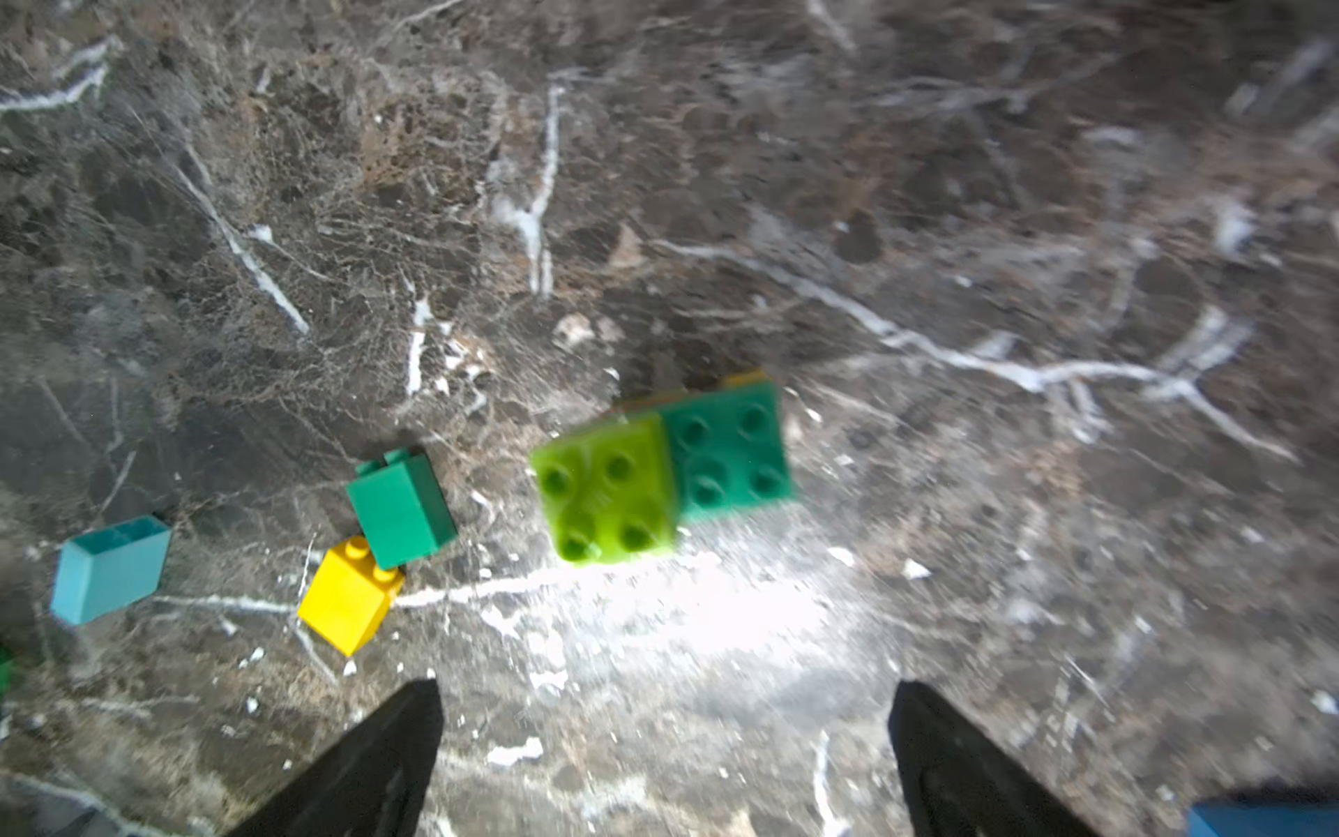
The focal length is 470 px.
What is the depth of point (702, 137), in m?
0.172
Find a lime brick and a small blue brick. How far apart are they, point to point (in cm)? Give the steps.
Lime brick: pixel (602, 472), depth ≈ 11.3 cm
Small blue brick: pixel (114, 559), depth ≈ 22.0 cm
Gap across the image ≈ 24.7 cm
Depth gap = 22.0 − 11.3 = 10.7 cm
Total distance = √(gap across the image² + depth gap²) = √(24.7² + 10.7²) = 26.9 cm
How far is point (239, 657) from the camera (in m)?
0.250
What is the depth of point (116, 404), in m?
0.233
